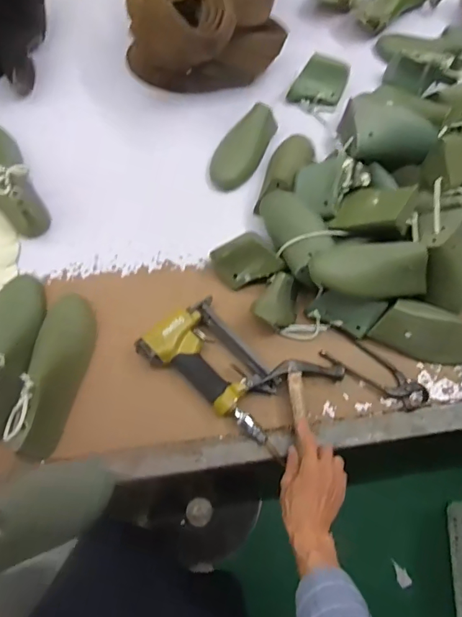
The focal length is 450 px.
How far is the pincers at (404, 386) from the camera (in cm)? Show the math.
Opposite edges: (330, 328), (428, 392)
Real span ≈ 18.2 cm
Apparent span = √((428 − 330)² + (392 − 328)²) = 117 px
Distance = focal length × real span / apparent span = 450 × 18.2 / 117 = 70.0 cm
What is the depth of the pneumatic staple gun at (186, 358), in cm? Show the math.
Opposite edges: (135, 343), (272, 445)
Real span ≈ 25.8 cm
Apparent span = √((272 − 135)² + (445 − 343)²) = 171 px
Distance = focal length × real span / apparent span = 450 × 25.8 / 171 = 67.9 cm
